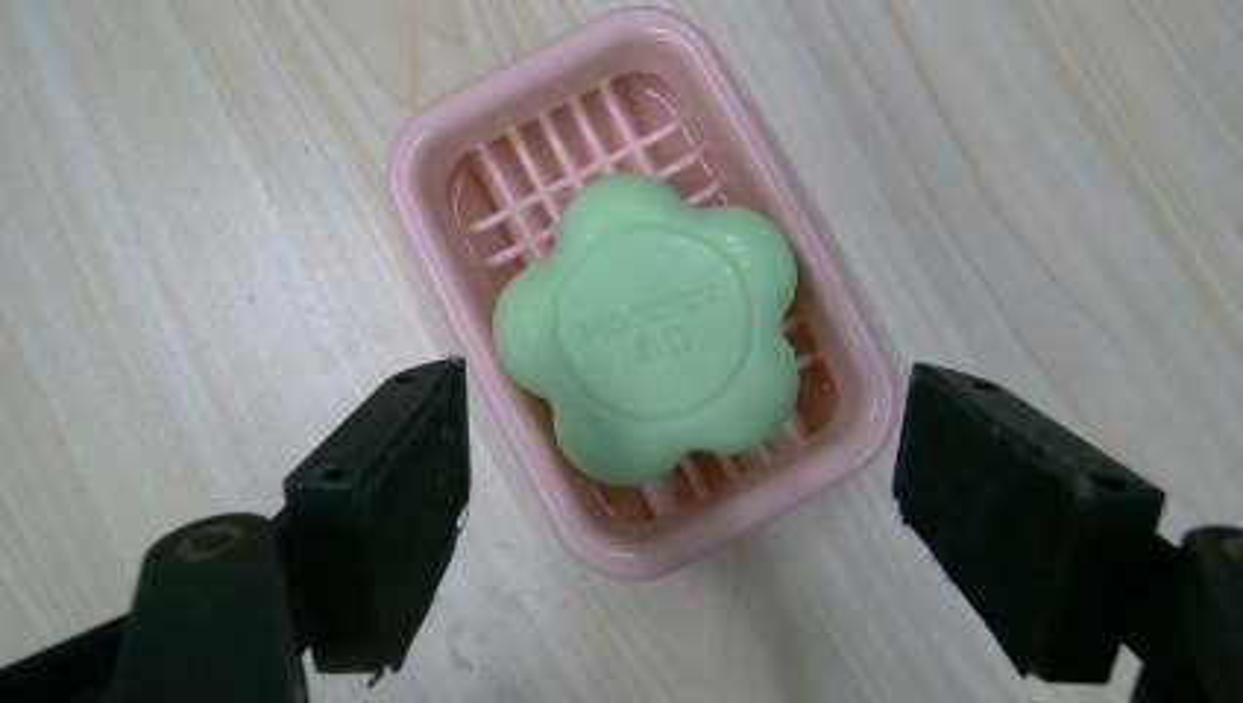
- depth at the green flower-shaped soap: 12 centimetres
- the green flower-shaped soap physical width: 6 centimetres
